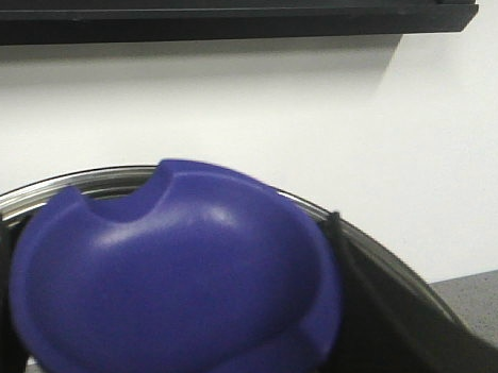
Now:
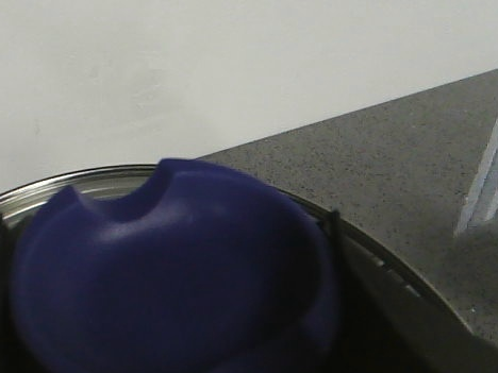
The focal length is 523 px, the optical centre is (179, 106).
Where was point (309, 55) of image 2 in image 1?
[411, 229]
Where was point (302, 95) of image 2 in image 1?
[405, 263]
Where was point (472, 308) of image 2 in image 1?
out of view
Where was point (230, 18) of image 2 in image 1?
[346, 196]
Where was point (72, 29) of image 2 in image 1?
hidden
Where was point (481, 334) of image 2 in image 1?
out of view
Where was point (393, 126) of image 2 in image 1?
[490, 301]
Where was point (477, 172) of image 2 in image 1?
out of view
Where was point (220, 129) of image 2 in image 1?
hidden
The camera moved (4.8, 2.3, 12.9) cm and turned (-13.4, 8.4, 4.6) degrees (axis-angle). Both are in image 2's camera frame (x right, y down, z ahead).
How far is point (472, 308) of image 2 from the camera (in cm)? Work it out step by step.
In image 1: out of view, so can't triangulate
Depth ≈ 34.3 cm
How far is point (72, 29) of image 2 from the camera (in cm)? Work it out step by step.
In image 1: hidden, so can't triangulate
Depth ≈ 35.8 cm
